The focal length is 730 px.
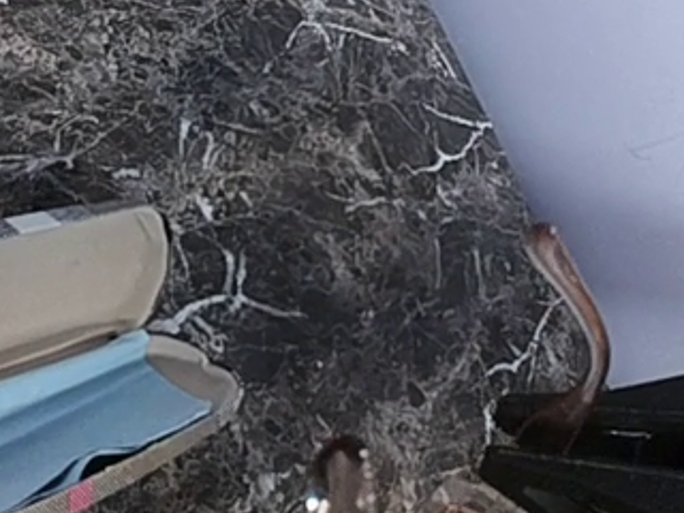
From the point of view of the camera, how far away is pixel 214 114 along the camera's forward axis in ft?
1.285

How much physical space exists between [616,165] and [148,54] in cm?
49.2

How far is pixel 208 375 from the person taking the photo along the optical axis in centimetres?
28.2

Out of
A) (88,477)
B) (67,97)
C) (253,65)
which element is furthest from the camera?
(253,65)

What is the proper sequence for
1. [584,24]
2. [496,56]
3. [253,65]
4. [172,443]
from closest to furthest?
[172,443]
[253,65]
[584,24]
[496,56]

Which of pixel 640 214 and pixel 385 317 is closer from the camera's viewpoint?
pixel 385 317

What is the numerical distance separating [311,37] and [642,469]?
1.252 feet

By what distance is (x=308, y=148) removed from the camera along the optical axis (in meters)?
0.446

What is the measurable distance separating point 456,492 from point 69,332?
0.858 feet

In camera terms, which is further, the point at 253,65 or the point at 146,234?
the point at 253,65

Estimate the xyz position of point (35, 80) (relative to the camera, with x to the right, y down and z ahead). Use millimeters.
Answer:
(-141, -79, 309)

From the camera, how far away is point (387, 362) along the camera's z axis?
426 millimetres

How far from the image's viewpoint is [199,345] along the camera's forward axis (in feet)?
1.074

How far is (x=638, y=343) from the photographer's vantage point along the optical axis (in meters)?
0.705

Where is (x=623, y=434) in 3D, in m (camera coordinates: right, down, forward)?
(0.091, 0.059, 0.223)

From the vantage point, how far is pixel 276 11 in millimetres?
476

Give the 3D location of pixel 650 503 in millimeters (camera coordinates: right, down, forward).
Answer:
(89, 73, 192)

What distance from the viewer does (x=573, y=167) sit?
2.347 ft

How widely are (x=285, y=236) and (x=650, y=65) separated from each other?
17.66 inches

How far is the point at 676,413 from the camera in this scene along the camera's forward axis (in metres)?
0.210

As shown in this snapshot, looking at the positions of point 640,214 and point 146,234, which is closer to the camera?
point 146,234

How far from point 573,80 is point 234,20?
1.309ft

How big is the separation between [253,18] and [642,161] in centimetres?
41.8
